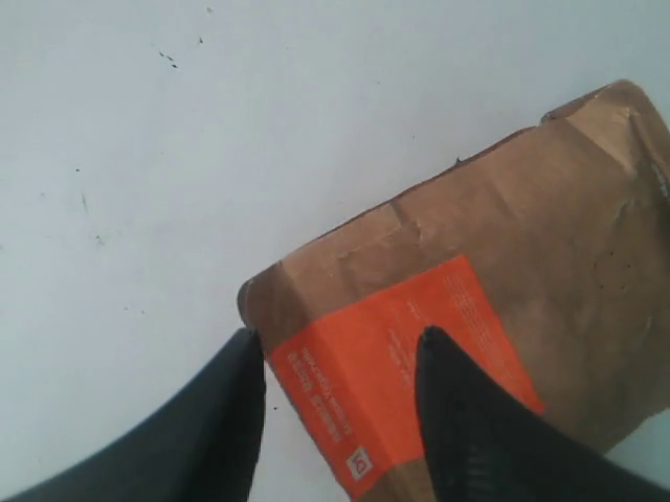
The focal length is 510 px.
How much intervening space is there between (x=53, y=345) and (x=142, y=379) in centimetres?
3.7

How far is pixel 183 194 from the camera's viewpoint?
0.23m

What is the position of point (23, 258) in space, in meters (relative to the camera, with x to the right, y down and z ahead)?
(-0.124, 0.012, 0.209)

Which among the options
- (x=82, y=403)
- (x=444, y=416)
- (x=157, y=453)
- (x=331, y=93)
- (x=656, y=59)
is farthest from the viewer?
(x=656, y=59)

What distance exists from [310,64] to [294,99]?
0.02m

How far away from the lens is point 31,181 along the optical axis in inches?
8.36

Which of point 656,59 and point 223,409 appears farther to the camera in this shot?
point 656,59

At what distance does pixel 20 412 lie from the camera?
0.20 meters

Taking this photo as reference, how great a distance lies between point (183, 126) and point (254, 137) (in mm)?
31

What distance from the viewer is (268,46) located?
0.24 m

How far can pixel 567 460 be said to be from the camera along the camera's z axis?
0.222 feet

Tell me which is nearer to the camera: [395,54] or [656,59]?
[395,54]

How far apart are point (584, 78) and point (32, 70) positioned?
0.882ft

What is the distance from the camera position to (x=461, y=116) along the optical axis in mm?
261

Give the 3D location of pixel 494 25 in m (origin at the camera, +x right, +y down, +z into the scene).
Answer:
(0.084, -0.106, 0.271)

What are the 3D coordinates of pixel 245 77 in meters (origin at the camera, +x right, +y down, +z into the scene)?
(-0.040, -0.069, 0.237)

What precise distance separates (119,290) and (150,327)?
0.79 inches

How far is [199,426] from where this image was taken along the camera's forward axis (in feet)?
0.25

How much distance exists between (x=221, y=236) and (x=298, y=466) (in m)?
0.10

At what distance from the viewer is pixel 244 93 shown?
0.24 metres

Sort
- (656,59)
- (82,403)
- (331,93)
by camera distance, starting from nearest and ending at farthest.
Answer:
(82,403) → (331,93) → (656,59)

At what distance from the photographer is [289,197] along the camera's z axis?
0.774 feet
